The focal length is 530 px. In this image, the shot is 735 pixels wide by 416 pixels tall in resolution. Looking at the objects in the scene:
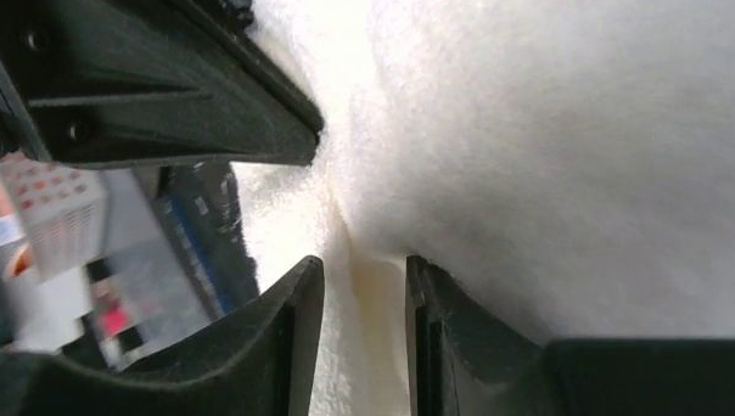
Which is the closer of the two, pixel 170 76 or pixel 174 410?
pixel 174 410

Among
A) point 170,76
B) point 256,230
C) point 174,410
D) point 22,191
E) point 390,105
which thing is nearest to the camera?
point 174,410

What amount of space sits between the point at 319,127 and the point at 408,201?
0.151 ft

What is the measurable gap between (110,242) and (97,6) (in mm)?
597

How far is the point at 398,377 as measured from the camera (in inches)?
6.39

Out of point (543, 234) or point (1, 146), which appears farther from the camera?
point (1, 146)

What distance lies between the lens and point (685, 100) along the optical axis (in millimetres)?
74

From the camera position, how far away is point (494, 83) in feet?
0.327

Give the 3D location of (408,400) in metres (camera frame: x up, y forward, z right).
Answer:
(-0.060, 0.164, 0.013)

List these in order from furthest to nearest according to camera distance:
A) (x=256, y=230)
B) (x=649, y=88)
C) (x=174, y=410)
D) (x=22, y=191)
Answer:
(x=22, y=191) → (x=256, y=230) → (x=649, y=88) → (x=174, y=410)

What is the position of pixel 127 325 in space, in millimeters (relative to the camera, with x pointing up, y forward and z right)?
(-172, 785, -350)

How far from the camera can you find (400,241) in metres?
0.141

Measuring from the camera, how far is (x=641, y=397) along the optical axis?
0.032 metres

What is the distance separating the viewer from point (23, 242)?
590mm

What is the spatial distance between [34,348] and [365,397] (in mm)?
2432

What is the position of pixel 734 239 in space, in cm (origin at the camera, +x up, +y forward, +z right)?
(-0.5, 7.5, 5.5)

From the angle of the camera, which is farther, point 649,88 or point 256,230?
point 256,230

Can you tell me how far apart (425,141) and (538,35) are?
37mm

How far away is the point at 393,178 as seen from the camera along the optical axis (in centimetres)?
13.2

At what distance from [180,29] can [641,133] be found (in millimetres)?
120

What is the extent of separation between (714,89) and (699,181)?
0.014 m

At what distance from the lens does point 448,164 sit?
11.6 centimetres

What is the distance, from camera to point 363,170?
14.2 centimetres
